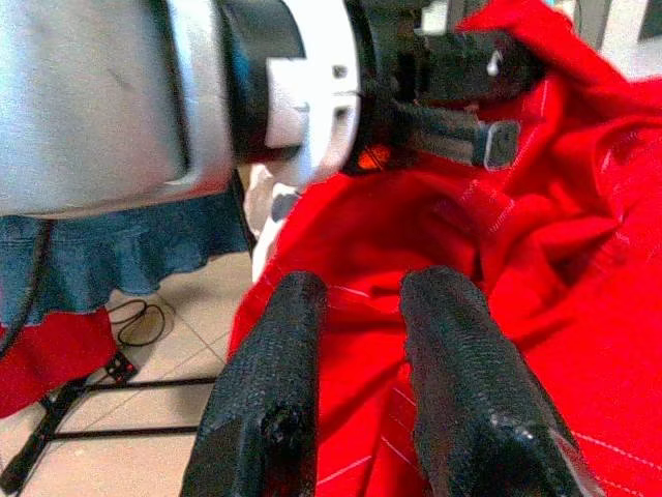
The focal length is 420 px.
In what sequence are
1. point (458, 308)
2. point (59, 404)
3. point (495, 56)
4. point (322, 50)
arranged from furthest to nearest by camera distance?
point (59, 404)
point (495, 56)
point (322, 50)
point (458, 308)

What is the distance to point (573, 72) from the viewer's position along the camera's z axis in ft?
0.543

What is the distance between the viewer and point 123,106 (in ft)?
0.296

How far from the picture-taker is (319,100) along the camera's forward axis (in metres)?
0.112

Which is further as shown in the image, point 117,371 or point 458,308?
point 117,371

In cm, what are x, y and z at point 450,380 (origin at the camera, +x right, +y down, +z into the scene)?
(1.9, 2.1, 6.5)

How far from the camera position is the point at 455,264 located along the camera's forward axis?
18.6 cm

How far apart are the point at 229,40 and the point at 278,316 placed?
0.069 m

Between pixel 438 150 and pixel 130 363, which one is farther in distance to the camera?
pixel 130 363

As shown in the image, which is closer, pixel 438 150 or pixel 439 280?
pixel 439 280

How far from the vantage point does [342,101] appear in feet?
0.373

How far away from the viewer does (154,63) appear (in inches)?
3.60

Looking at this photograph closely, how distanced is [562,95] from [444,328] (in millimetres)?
146

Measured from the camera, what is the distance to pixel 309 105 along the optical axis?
113mm

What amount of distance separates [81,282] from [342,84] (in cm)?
74.0

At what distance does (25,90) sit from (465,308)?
9.3 cm

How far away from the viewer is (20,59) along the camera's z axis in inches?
3.09

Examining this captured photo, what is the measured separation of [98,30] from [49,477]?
3.724 feet

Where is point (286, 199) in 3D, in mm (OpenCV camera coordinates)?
(-36, -36, 344)

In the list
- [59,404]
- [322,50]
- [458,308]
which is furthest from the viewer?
[59,404]

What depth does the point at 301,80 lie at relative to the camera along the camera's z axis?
0.110 meters

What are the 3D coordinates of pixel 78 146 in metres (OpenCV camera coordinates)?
(-0.053, -0.021, 0.089)

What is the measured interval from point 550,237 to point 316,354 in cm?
12.9
